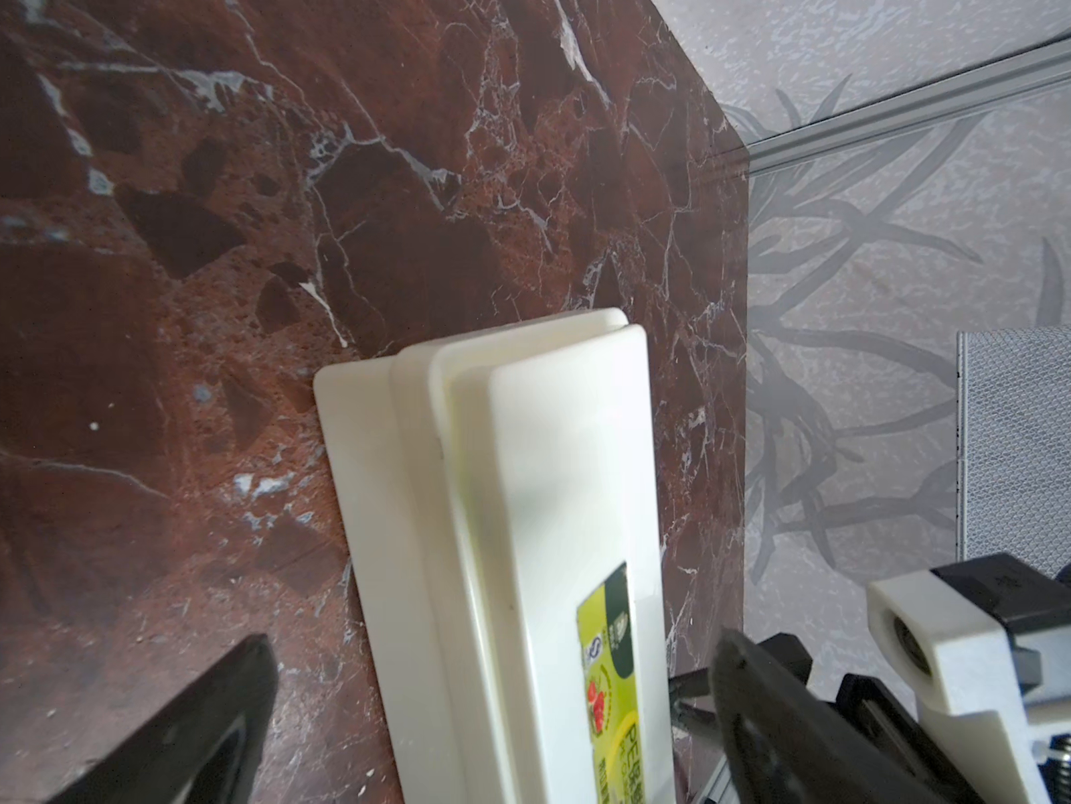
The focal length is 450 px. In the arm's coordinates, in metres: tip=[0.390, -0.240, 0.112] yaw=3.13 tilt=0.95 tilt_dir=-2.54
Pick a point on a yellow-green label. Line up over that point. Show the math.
Yellow-green label: pixel (602, 612)
Spot straight below the gripper: (283, 557)
Gap right in the picture ≈ 0.054 m
Gap up in the picture ≈ -0.009 m
Picture right, in the arm's axes = (cos(yaw), sin(yaw)) = (cos(3.13), sin(3.13)) = (-1.000, 0.012)
Picture up, in the arm's axes = (-sin(yaw), cos(yaw)) = (-0.012, -1.000)
Move = gap right * picture right + gap up * picture up = 0.054 * (-1.000, 0.012) + (-0.009) * (-0.012, -1.000) = (-0.054, 0.010) m
Goal = tip + move = (0.390, -0.240) + (-0.054, 0.010) = (0.336, -0.230) m
Distance to move = sqrt((-0.054)^2 + 0.010^2) = 0.055 m
Already lined up (within 0.02 m)? 0.055 >= 0.02, so no
